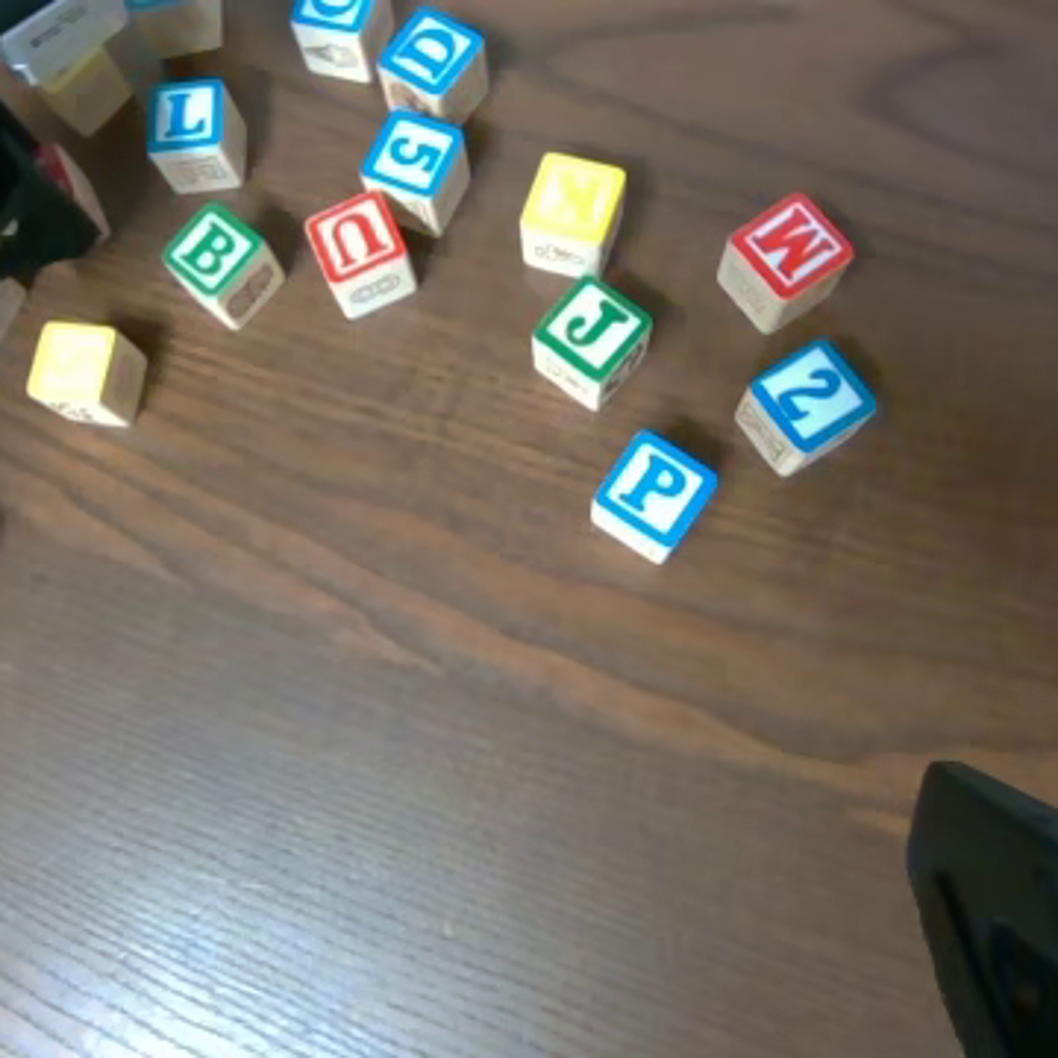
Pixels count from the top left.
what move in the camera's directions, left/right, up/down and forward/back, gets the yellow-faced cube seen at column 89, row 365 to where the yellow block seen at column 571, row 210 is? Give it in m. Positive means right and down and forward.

0.175, -0.051, -0.020

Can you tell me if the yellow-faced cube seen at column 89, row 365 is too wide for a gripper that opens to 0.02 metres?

yes

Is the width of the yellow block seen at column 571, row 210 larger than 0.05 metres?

no

